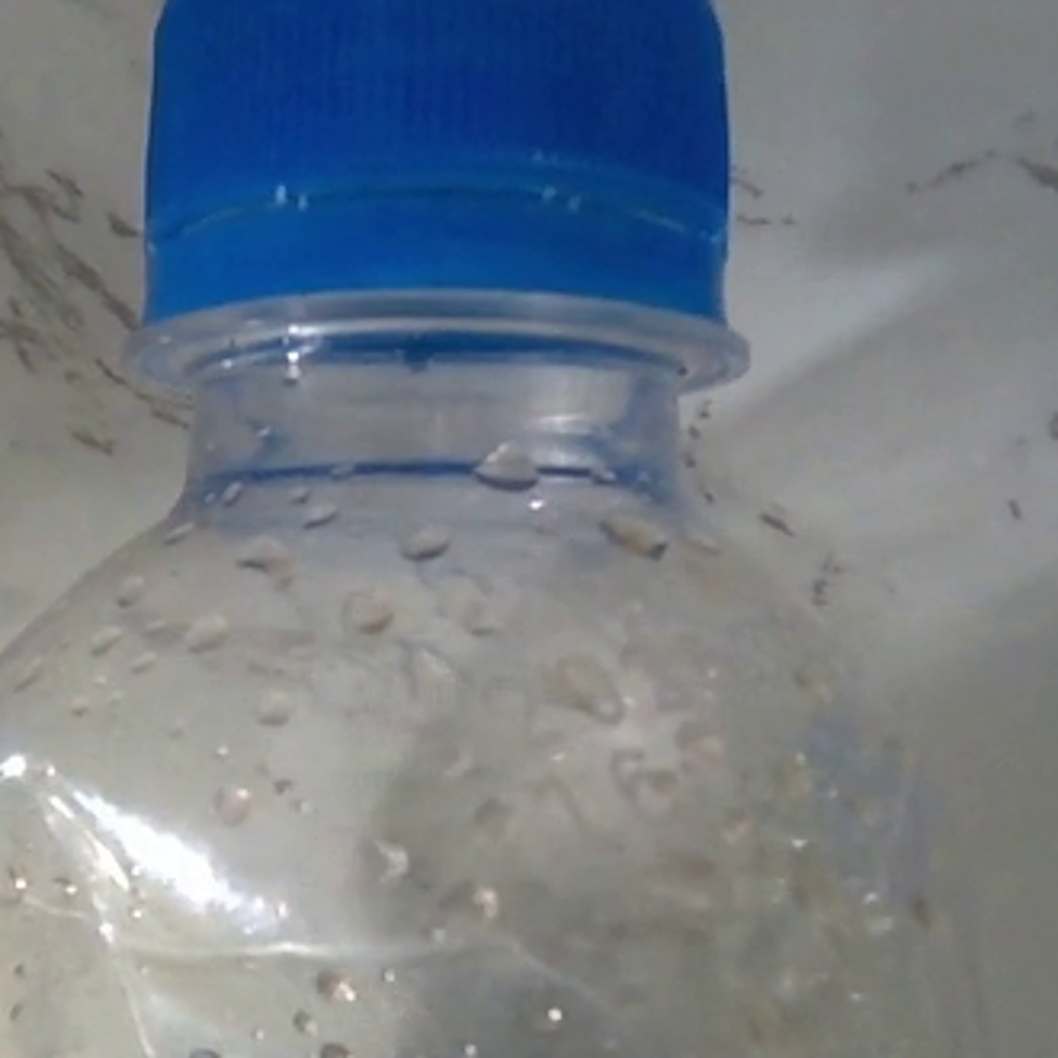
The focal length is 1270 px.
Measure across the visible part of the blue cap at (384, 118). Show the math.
True size ≈ 3.0 cm
Edges: (151, 120), (725, 117)
Size in the image = √((725 − 151)² + (120 − 117)²) = 574 px
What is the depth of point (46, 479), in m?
0.097
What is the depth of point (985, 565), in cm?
10.1
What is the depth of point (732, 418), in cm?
9.9
